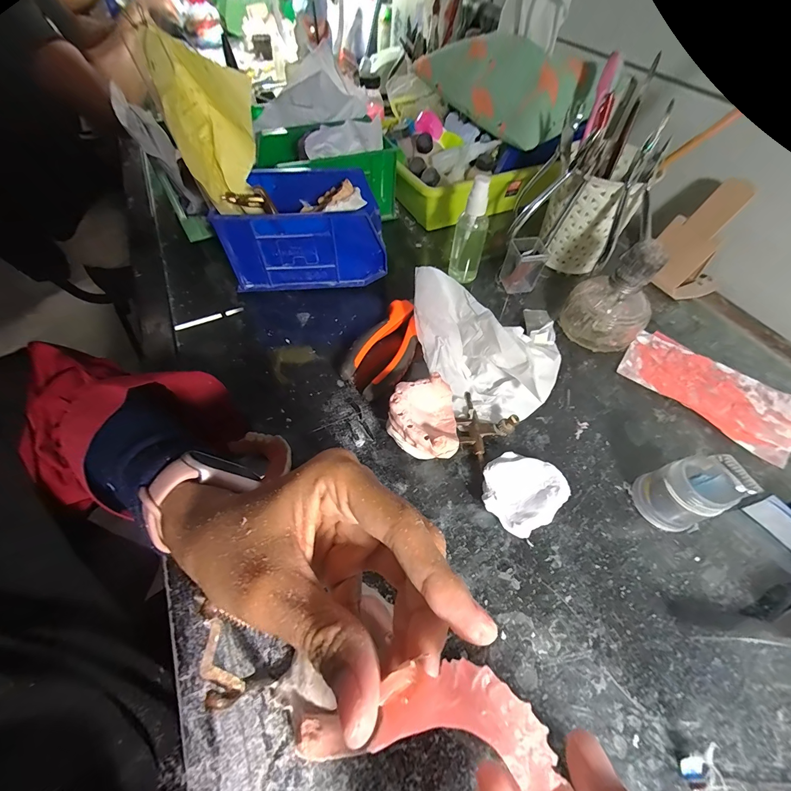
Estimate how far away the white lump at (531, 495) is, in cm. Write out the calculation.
Edges: (490, 461), (551, 522)
Actual size ≈ 6.6 cm
Size in pixels = √((551 − 490)² + (522 − 461)²) = 86 px
Focal length ≈ 340 px
Depth = focal length × actual size ÷ size in pixels = 340 × 6.6 ÷ 86 = 26.1 cm
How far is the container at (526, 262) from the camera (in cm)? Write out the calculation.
Edges: (532, 236), (514, 295)
Actual size ≈ 7.1 cm
Size in pixels = √((532 − 514)² + (295 − 236)²) = 62 px
Depth = focal length × actual size ÷ size in pixels = 340 × 7.1 ÷ 62 = 38.9 cm
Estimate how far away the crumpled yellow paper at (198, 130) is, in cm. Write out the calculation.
Edges: (155, 25), (221, 213)
Actual size ≈ 18.7 cm
Size in pixels = √((221 − 155)² + (213 − 25)²) = 199 px
Depth = focal length × actual size ÷ size in pixels = 340 × 18.7 ÷ 199 = 31.9 cm
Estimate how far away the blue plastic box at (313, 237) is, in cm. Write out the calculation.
Edges: (209, 223), (382, 224)
Actual size ≈ 19.8 cm
Size in pixels = √((382 − 209)² + (224 − 223)²) = 173 px
Depth = focal length × actual size ÷ size in pixels = 340 × 19.8 ÷ 173 = 38.9 cm
